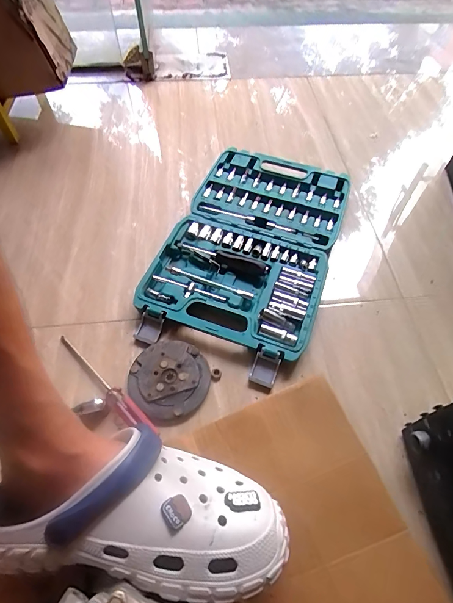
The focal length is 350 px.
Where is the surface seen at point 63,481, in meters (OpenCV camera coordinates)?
(-0.127, 0.140, 0.271)

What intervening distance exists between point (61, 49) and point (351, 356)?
73.2cm

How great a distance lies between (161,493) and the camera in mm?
282

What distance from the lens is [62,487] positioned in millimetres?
271

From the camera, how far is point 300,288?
500 millimetres

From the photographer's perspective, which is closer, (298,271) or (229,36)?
(298,271)

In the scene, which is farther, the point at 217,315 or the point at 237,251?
the point at 237,251

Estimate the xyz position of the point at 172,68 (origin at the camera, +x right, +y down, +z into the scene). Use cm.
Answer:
(-13.1, -56.7, 84.8)

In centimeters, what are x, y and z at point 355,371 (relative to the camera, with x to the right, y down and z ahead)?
(17.4, 9.5, 47.0)

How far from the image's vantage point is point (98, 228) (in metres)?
0.580

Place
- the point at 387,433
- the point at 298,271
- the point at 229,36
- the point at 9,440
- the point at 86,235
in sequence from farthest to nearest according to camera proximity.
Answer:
the point at 229,36, the point at 86,235, the point at 298,271, the point at 387,433, the point at 9,440

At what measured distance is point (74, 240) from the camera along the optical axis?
1.892ft

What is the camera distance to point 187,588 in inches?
10.35

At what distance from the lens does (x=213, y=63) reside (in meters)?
0.830

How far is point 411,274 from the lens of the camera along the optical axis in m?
0.556

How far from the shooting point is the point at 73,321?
49.6cm

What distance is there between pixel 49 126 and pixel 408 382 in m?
0.892

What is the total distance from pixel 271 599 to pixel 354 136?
875 mm

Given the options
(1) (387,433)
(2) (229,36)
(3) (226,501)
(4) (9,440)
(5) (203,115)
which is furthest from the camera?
(2) (229,36)

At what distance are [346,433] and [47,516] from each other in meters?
0.281

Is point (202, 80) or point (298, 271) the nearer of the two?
point (298, 271)

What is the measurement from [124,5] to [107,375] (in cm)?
149.1

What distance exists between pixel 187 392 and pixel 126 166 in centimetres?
47.6
